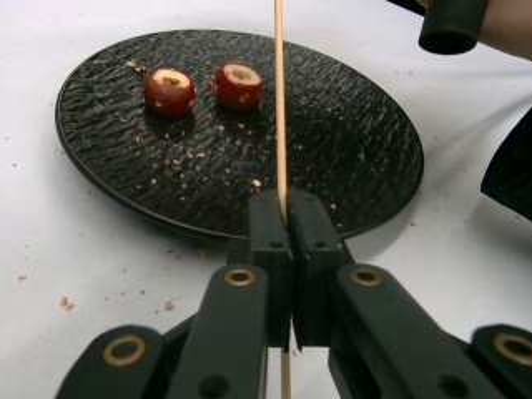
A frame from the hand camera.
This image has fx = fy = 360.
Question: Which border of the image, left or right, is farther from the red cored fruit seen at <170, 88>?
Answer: right

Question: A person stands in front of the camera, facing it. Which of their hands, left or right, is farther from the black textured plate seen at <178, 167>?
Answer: left

